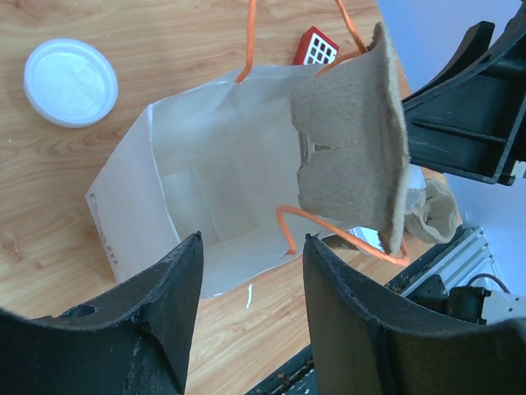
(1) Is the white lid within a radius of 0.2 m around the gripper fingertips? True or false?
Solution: false
